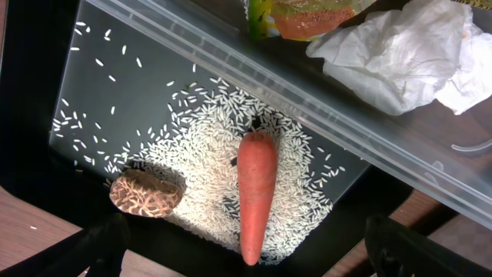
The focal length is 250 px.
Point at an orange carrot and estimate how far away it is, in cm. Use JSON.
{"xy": [257, 153], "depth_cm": 17.6}
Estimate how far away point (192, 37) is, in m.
0.176
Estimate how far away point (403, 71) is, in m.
0.150
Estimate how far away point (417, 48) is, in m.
0.140
